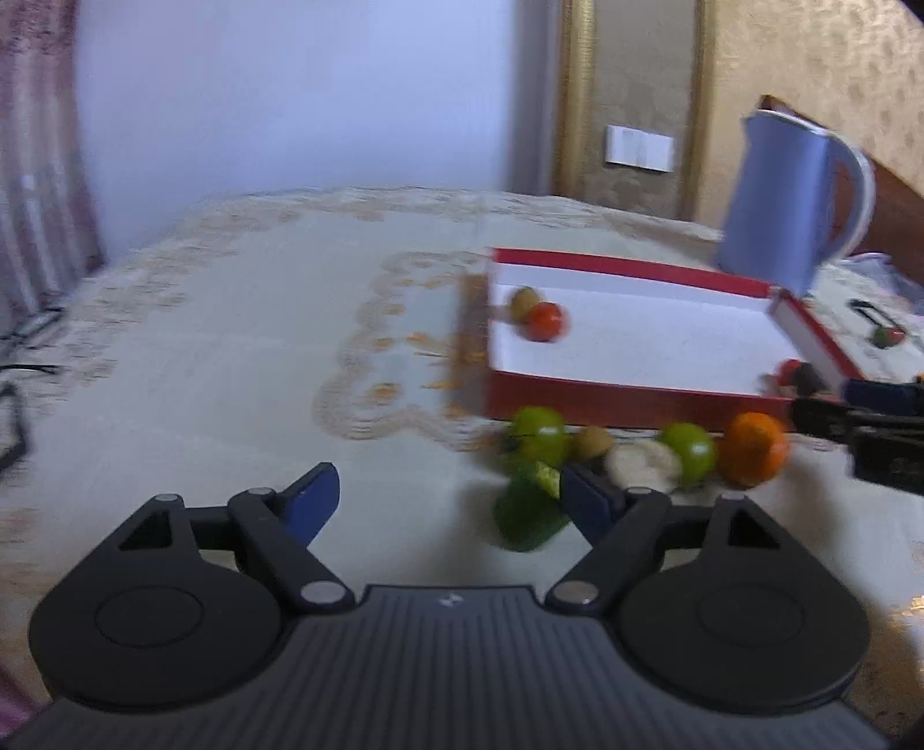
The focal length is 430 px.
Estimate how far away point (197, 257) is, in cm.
44.5
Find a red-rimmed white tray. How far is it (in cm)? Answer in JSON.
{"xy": [662, 345], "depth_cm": 30.8}
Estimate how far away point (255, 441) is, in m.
0.218
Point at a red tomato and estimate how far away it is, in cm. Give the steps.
Location: (547, 318)
Edge pixels: (546, 302), (546, 341)
Span in pixels = 341 - 302 = 39 px
Physical span ≈ 2.8 cm
Distance = focal length · physical span / span in pixels = 430 · 2.8 / 39 = 30.9 cm
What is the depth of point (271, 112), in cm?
79.9
